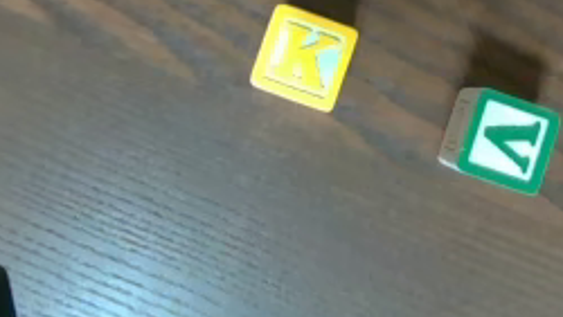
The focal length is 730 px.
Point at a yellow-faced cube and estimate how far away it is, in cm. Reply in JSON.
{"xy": [305, 57], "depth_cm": 25.1}
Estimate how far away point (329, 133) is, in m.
0.280
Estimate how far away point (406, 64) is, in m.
0.282
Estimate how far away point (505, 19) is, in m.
0.283
